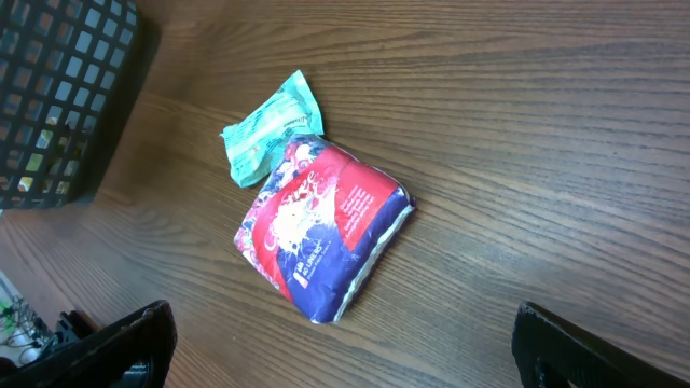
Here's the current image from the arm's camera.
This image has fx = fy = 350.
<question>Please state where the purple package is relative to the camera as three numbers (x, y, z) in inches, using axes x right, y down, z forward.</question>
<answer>(-0.3, 0.5, 11.2)</answer>
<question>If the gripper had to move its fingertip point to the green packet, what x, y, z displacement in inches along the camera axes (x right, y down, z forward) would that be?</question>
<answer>(-2.1, -4.5, 10.4)</answer>
